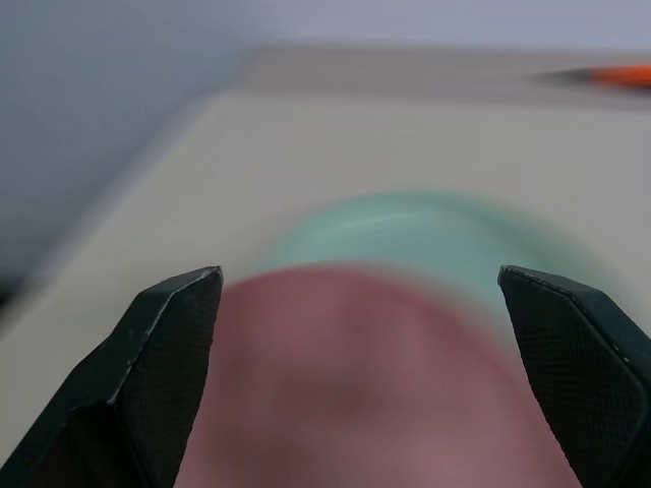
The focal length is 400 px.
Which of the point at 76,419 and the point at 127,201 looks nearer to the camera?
the point at 76,419

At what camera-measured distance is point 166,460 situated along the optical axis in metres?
0.068

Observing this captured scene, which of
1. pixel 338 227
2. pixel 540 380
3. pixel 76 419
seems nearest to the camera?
pixel 76 419

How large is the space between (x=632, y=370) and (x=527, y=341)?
0.031 metres

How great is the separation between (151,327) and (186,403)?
2.0cm

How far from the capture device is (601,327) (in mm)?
66

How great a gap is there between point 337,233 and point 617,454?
21.6 centimetres

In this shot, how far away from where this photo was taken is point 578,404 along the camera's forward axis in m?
0.071

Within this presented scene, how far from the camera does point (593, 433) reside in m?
0.067

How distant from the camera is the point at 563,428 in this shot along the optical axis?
0.076 metres

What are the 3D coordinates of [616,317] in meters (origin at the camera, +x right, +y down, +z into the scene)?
(0.050, 0.012, 0.068)

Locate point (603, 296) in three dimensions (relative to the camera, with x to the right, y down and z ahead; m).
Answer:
(0.051, 0.009, 0.073)

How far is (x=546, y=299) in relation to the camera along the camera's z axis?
0.265 feet

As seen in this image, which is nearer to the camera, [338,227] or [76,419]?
[76,419]

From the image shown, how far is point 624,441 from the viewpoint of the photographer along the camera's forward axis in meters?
0.061

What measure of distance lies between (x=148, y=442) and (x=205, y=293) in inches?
1.37

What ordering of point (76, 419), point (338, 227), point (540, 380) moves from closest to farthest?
point (76, 419), point (540, 380), point (338, 227)

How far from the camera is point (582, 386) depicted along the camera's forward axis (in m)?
0.069

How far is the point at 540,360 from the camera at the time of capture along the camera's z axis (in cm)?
8.4

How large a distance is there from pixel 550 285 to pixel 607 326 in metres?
0.016

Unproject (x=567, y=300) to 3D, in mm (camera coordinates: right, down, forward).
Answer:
(45, 10, 74)

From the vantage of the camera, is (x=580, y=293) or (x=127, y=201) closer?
(x=580, y=293)
